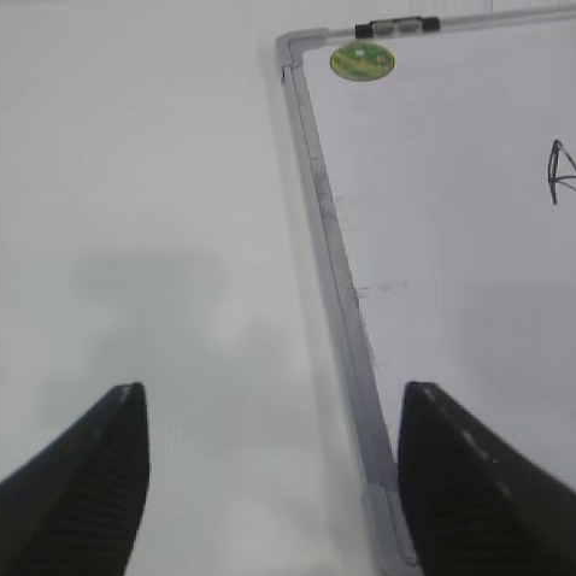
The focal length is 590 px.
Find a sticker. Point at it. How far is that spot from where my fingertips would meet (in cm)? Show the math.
Where the fingertips would meet: at (272, 425), depth ~ 12.0 cm
Sticker: at (359, 60), depth ~ 49.9 cm
Forward = object depth - fingertip depth = 49.9 - 12.0 = 37.9 cm
Right of the fingertips ~ 8.0 cm
Down from the fingertips ~ -20.7 cm
Distance = sqrt(forward**2 + right**2 + down**2) = sqrt(37.9**2 + 8.0**2 + (-20.7)**2) = 43.9 cm
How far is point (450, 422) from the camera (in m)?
0.098
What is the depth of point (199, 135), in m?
0.464
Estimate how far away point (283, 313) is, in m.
0.361
